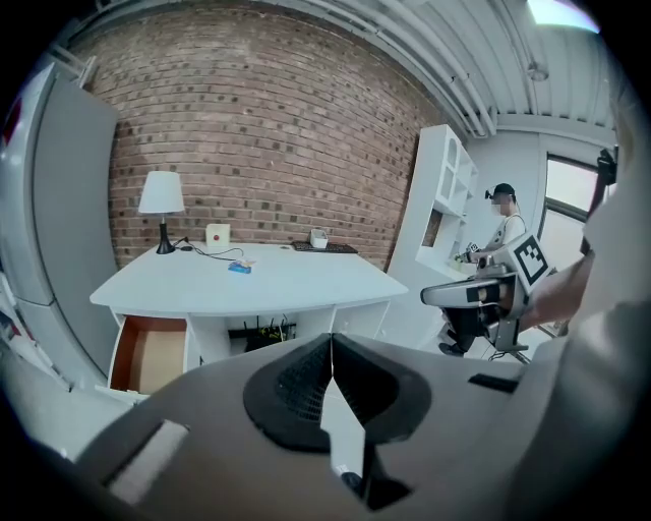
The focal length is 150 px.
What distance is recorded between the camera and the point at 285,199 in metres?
0.886

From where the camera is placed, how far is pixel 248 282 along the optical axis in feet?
1.600

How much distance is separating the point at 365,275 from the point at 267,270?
18.04 inches

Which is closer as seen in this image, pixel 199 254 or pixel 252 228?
pixel 199 254

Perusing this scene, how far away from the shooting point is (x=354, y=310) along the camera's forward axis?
2.907ft

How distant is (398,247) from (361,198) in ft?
1.886

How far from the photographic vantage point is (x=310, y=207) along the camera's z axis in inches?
38.23

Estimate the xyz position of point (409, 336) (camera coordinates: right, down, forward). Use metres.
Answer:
(0.723, 0.694, 1.183)

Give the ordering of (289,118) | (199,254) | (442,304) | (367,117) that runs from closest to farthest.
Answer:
(442,304), (199,254), (289,118), (367,117)

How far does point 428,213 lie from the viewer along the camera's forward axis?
3.472 ft

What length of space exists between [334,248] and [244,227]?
57.9 cm

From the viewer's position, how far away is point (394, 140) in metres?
1.026

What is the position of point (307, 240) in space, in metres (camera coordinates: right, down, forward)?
(-0.137, -0.120, 1.050)

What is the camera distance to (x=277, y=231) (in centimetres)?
93.6

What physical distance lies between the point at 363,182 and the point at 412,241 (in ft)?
2.071

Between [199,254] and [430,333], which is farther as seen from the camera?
[430,333]

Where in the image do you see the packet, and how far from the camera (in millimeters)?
[241,267], 534 millimeters

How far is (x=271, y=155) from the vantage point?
75.1cm
